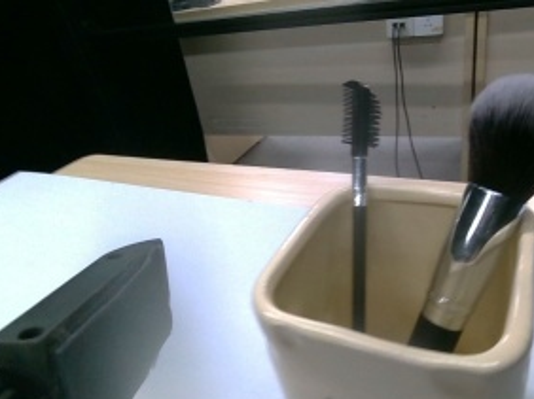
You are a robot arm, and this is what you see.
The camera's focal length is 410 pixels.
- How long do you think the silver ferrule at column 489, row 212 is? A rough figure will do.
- Probably 0.05 metres.
